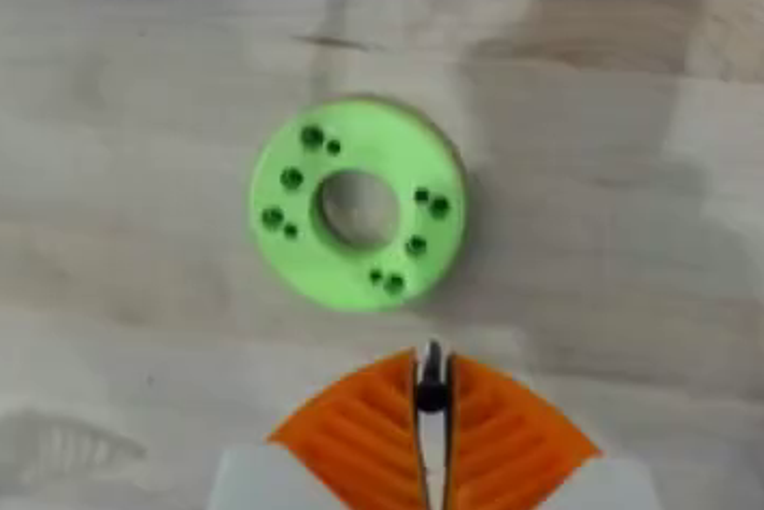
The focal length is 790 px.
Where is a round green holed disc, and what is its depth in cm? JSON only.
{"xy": [354, 136], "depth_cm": 30.8}
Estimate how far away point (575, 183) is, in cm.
32.8
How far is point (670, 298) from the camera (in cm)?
34.6
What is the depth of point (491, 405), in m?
0.164
